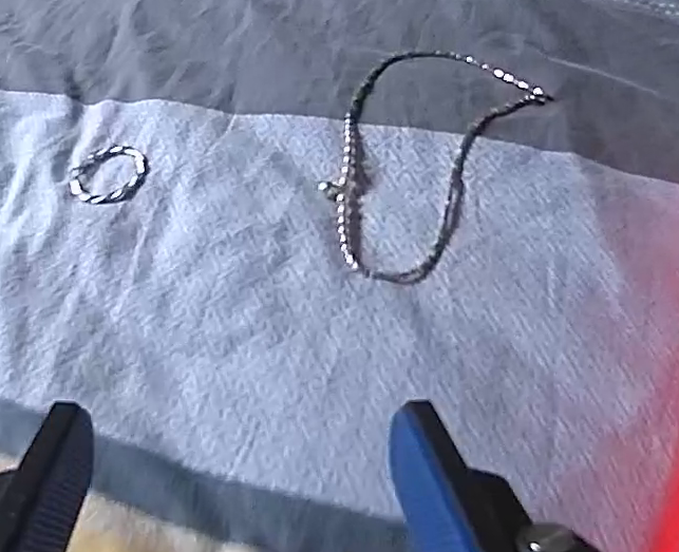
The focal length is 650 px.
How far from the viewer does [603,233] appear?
0.273 metres

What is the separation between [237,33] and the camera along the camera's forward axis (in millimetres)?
372

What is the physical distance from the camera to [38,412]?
23.9cm

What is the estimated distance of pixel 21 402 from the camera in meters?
0.242

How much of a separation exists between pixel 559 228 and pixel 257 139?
0.152m

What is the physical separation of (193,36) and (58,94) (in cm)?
9.1

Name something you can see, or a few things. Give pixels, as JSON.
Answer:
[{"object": "long silver necklace", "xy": [419, 179]}, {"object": "small silver bracelet", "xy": [108, 175]}]

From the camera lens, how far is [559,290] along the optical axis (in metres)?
0.260

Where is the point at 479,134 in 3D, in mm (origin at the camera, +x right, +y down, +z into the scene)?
(70, -68, 308)

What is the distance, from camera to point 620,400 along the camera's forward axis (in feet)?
0.764

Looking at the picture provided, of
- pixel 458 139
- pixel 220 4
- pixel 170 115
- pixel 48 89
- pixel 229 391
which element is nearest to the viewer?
pixel 229 391

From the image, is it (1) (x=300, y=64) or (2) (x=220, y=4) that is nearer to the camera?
(1) (x=300, y=64)

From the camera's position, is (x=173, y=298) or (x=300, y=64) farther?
(x=300, y=64)

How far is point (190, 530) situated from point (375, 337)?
101mm

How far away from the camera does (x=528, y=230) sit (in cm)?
27.6

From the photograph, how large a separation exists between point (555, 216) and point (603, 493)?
12.3 cm

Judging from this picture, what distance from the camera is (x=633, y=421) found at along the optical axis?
0.747ft

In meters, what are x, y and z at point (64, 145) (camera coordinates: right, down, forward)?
(-0.149, -0.072, 0.328)
